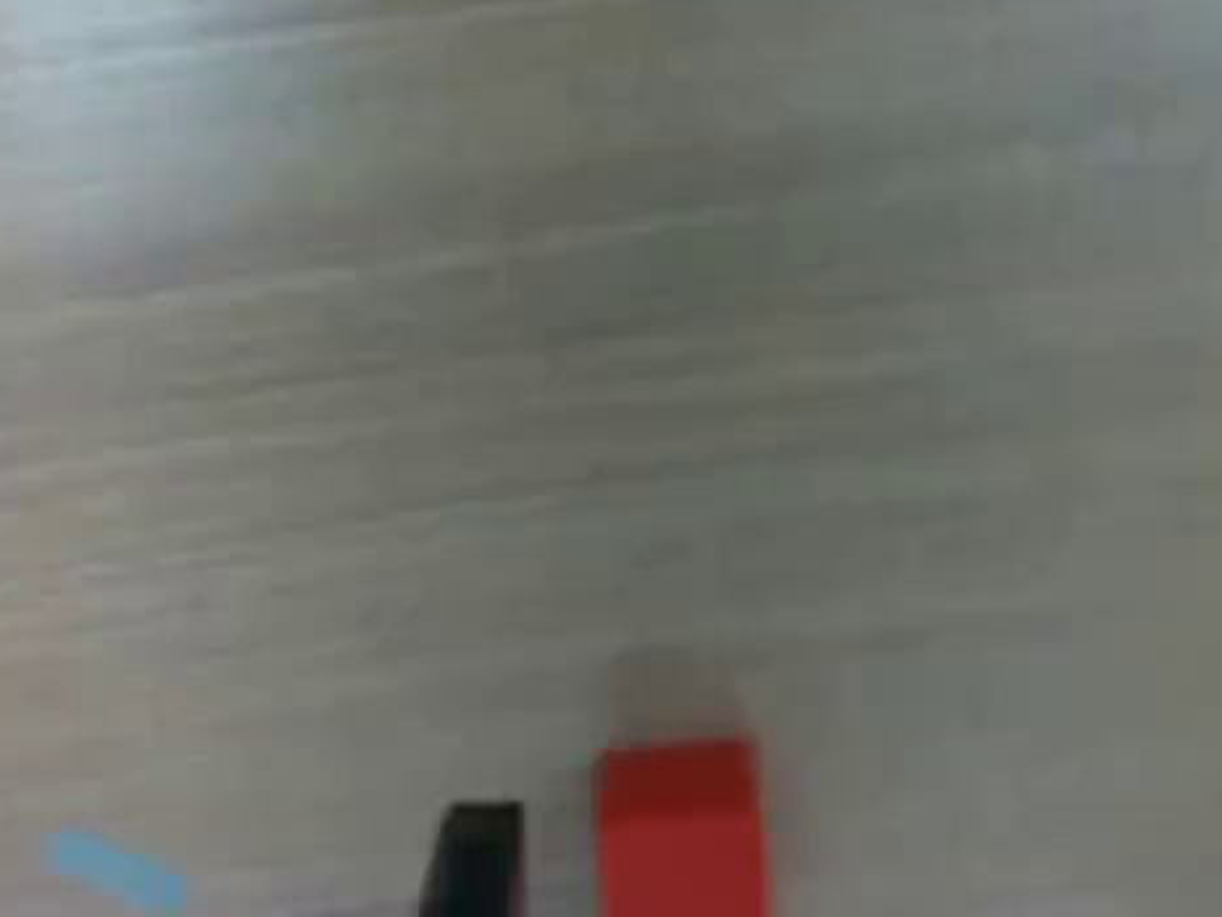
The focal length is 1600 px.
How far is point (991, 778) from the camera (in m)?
0.27
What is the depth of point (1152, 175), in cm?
25.5
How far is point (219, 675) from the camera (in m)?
0.26
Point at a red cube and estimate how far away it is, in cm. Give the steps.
Location: (678, 828)
Opposite edges: (593, 824), (765, 824)
Size in the image = 765 - 593 = 172 px
Actual size ~ 2.5 cm
Distance from the camera = focal length * actual size / size in the image = 1600 * 2.5 / 172 = 23.3 cm
